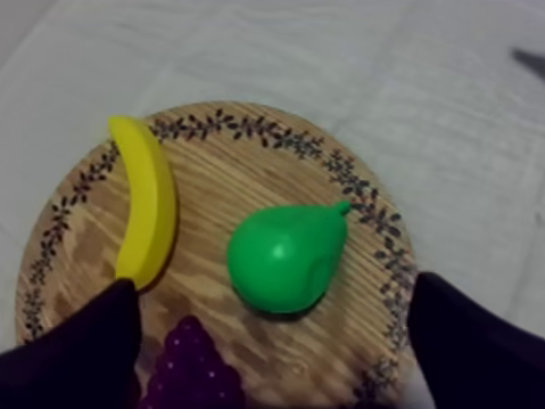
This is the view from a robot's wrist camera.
(1) Viewed in portrait after an anticlockwise quarter-turn, does the banana lie toward the top or bottom?
Solution: bottom
(2) The arm must reach the banana, starting from the green pear; which direction across the image is that, right or left?
Solution: left
